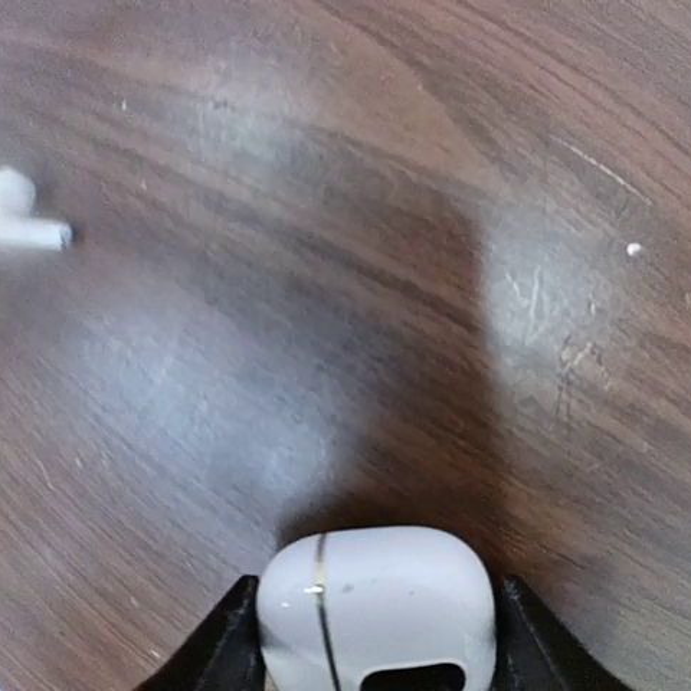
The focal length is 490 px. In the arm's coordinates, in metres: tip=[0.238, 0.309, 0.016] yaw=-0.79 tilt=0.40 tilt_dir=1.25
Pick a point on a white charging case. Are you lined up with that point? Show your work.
White charging case: at (357, 605)
Spot straight below the gripper: (380, 603)
Gap right in the image: about -0.001 m
Gap up in the image: about 0.009 m
Image right, in the arm's axes = (cos(yaw), sin(yaw)) = (cos(-0.79), sin(-0.79)) = (0.704, -0.710)
Image up, in the arm's axes = (-sin(yaw), cos(yaw)) = (0.710, 0.704)
Move = gap right * image right + gap up * image up = -0.001 * (0.704, -0.710) + 0.009 * (0.710, 0.704) = (0.006, 0.007) m
Goal = tip + move = (0.238, 0.309) + (0.006, 0.007) = (0.244, 0.316) m
Distance to move = sqrt(0.006^2 + 0.007^2) = 0.009 m
Lined up (within 0.02 m)? 0.009 < 0.02, so yes
